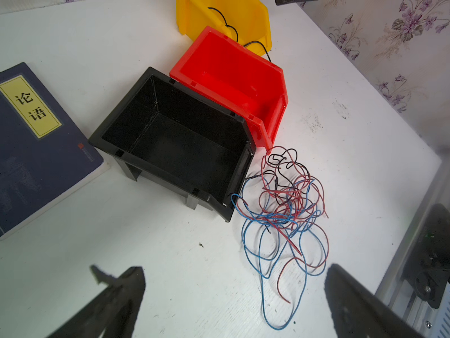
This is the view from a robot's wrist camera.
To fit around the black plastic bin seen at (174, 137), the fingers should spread 12 cm.
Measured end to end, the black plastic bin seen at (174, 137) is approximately 18 cm.
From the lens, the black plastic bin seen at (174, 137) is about 30 cm away.
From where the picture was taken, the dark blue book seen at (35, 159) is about 23 cm away.
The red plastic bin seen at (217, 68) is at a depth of 36 cm.
